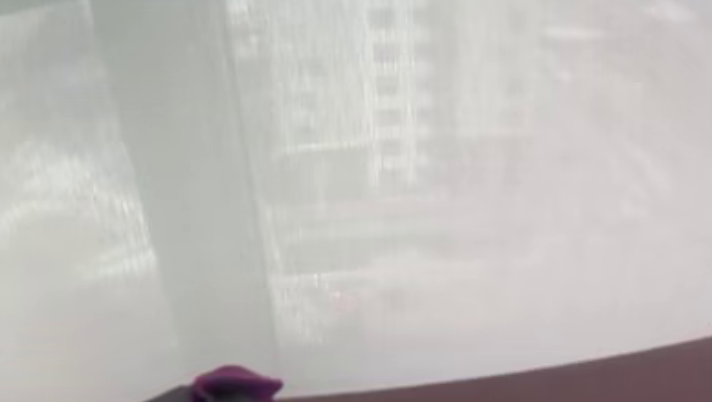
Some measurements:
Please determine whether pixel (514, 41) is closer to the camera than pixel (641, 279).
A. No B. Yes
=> B
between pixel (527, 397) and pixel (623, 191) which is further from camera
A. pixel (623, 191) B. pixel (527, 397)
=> A
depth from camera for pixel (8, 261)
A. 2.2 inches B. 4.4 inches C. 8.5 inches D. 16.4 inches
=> D
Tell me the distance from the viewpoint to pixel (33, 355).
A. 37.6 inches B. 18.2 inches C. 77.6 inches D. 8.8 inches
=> B
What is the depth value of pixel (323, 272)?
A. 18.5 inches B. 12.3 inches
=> A
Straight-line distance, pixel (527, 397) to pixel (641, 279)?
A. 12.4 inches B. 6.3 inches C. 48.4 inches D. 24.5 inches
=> A
